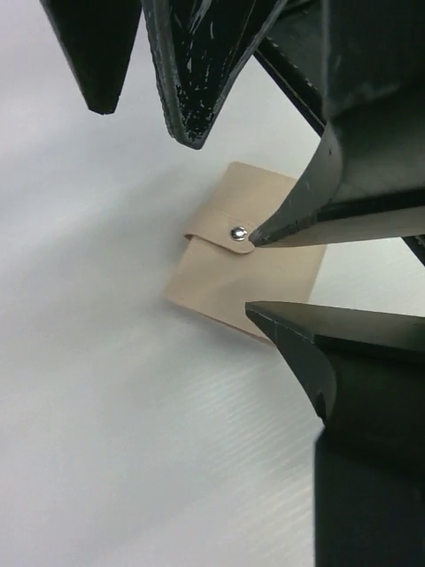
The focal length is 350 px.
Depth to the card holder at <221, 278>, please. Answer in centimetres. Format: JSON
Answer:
{"result_cm": 19.9}
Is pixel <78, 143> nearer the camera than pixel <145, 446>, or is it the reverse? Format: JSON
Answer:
{"result": "pixel <145, 446>"}
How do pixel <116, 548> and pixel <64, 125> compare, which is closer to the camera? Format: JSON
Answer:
{"result": "pixel <116, 548>"}
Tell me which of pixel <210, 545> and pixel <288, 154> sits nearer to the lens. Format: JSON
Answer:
{"result": "pixel <210, 545>"}
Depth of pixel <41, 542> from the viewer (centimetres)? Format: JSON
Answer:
{"result_cm": 16.4}
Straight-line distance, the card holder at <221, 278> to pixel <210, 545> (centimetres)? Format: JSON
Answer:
{"result_cm": 13.2}
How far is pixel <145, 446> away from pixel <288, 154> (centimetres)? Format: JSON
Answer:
{"result_cm": 21.3}
